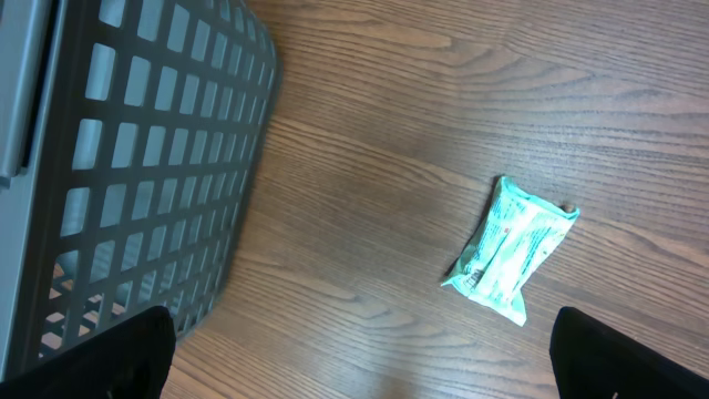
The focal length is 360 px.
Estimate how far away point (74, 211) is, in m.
0.179
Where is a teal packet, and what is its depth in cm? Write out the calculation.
Location: (521, 233)
Endpoints: (482, 304), (539, 199)
Size in the image = √((539 − 482)² + (304 − 199)²) = 119 px
Real size ≈ 11.7 cm
Depth = focal length × real size ÷ size in the image = 360 × 11.7 ÷ 119 = 35.4 cm
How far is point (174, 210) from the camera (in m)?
0.274
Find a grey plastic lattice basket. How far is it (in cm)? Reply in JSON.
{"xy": [124, 195], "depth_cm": 21.3}
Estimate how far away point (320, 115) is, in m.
0.392
